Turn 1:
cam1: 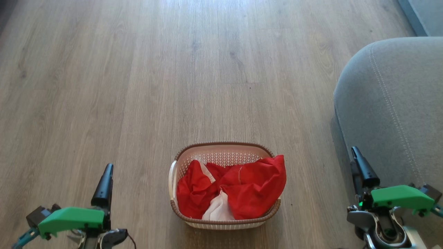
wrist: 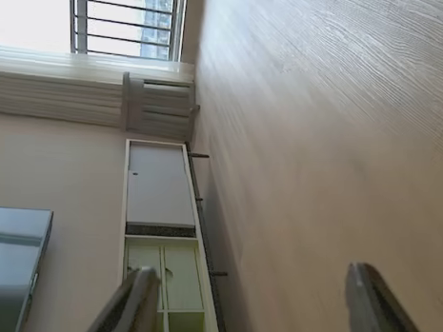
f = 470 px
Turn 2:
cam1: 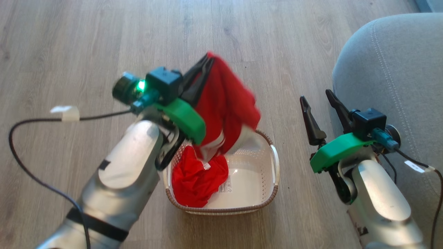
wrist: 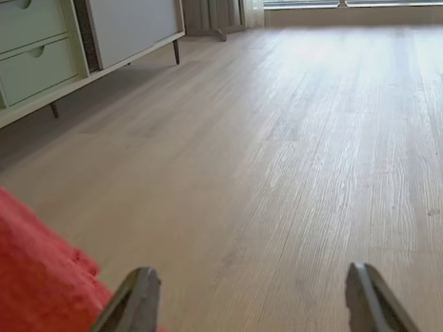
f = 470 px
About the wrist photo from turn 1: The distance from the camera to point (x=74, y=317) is 1.98 meters.
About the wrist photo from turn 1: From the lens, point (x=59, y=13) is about 3.80 meters away.
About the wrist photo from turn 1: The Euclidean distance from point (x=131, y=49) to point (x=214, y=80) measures 1.23 meters.
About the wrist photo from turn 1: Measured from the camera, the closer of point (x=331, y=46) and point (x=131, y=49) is point (x=331, y=46).
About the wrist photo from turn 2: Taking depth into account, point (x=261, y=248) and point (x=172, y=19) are 1.85 meters apart.
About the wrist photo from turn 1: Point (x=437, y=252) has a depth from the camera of 0.73 meters.
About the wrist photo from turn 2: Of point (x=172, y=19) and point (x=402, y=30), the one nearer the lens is point (x=172, y=19).
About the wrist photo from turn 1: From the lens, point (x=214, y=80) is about 2.97 meters away.
